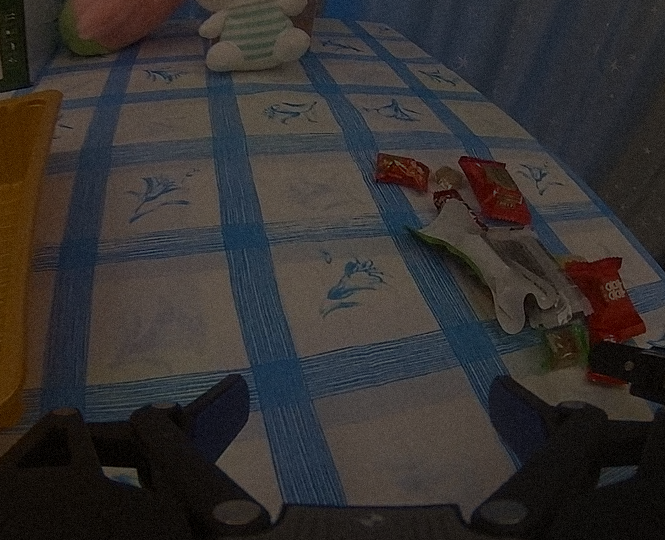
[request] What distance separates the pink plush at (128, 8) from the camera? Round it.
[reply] about 0.44 meters
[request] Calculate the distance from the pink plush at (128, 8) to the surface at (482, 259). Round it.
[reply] about 0.49 meters
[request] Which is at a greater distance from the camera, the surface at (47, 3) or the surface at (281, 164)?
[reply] the surface at (47, 3)
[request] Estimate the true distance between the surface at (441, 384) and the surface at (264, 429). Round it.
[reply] about 0.10 meters
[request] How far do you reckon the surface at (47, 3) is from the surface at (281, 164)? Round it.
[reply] about 0.42 meters
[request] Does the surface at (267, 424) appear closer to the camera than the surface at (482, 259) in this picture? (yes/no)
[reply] yes
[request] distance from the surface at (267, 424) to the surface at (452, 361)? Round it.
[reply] about 0.11 meters
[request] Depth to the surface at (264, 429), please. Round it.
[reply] about 0.21 meters
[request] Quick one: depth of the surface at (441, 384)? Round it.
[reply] about 0.24 meters
